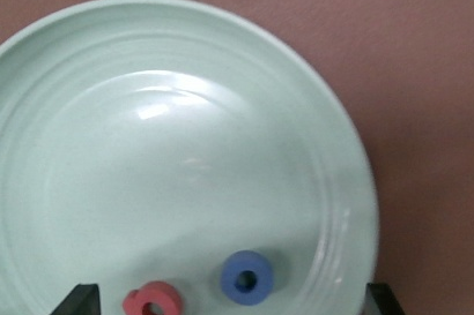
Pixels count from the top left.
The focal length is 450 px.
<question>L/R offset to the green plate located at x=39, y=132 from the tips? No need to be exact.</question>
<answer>4 inches left.</answer>
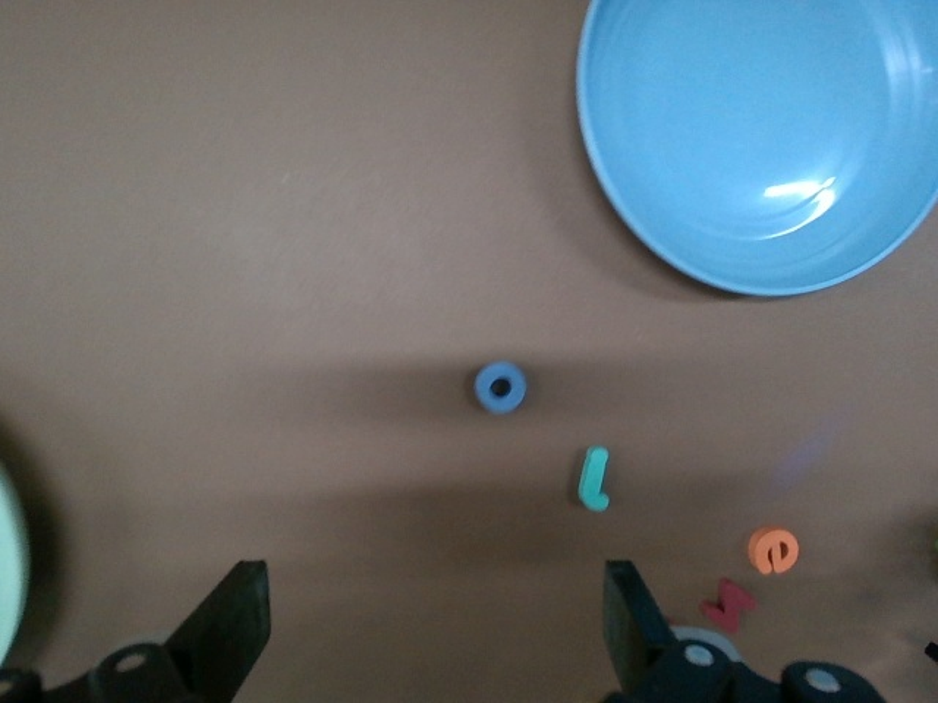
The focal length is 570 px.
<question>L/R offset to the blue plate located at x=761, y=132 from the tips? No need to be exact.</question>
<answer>6 inches right.</answer>
